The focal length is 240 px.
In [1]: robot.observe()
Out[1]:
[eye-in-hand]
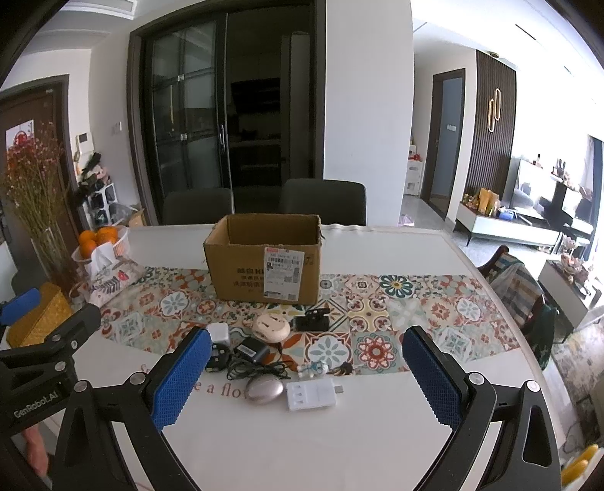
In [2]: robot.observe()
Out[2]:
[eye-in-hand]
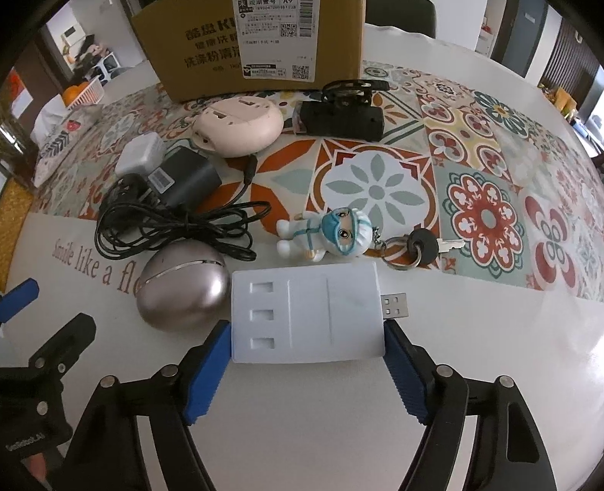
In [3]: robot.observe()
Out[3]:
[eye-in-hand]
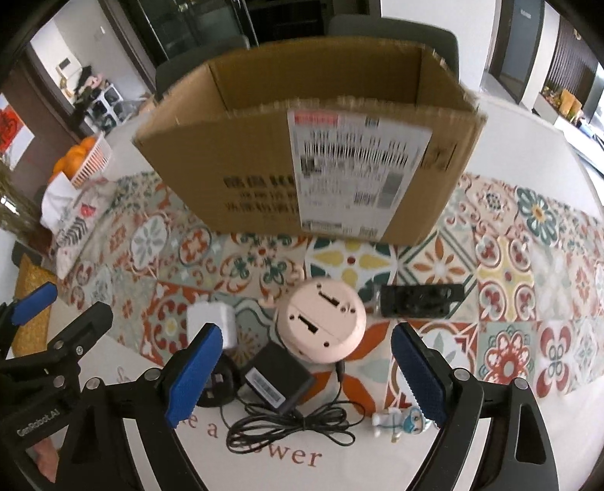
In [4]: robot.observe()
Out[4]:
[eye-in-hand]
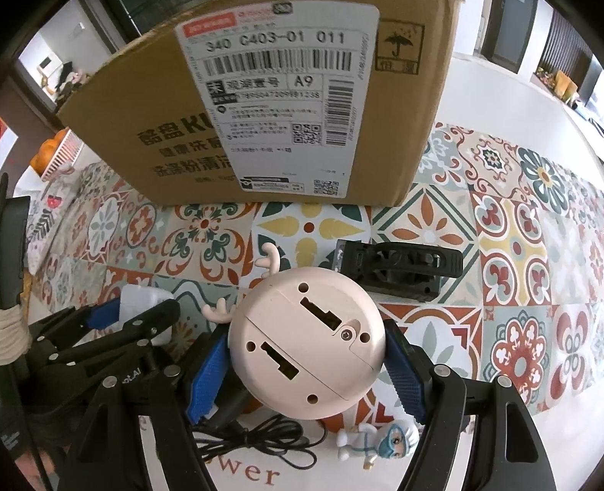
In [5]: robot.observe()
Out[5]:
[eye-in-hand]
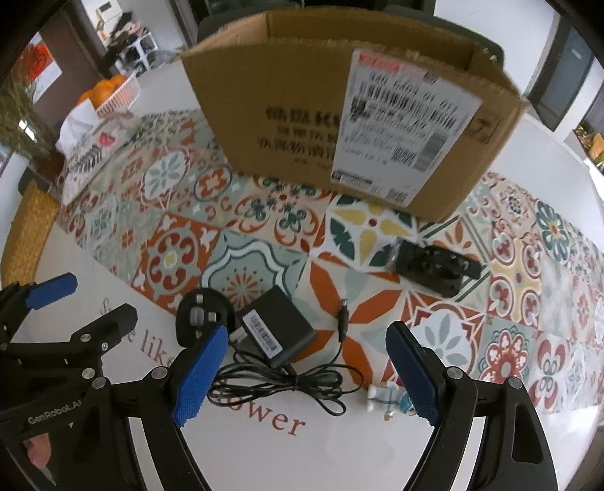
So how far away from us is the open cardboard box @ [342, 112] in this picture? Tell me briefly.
Its depth is about 13.8 centimetres.

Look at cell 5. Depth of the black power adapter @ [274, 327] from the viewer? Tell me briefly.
Its depth is about 16.1 centimetres.

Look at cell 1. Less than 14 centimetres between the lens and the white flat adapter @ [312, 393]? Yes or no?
No.

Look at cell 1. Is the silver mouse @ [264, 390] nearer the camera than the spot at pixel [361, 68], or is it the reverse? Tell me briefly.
The silver mouse @ [264, 390], by the look of it.

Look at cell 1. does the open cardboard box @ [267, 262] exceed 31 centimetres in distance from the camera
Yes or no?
Yes.

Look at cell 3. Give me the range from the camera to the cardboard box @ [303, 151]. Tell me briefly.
13.3 centimetres or so.

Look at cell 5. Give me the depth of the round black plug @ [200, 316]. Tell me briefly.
The depth is 17.4 centimetres.

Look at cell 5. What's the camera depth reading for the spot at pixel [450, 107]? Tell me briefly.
9.8 centimetres from the camera.

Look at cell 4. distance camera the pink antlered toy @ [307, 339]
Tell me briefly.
Maybe 8.9 centimetres.

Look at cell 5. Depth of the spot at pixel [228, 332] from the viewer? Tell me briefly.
About 17.5 centimetres.

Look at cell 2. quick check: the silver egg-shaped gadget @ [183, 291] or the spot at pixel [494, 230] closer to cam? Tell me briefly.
The silver egg-shaped gadget @ [183, 291] is nearer.

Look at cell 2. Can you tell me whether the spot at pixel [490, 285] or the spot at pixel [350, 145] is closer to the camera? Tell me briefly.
It looks like the spot at pixel [490, 285] is nearer.

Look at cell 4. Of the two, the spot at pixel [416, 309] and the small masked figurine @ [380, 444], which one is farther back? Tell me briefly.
The spot at pixel [416, 309], by depth.

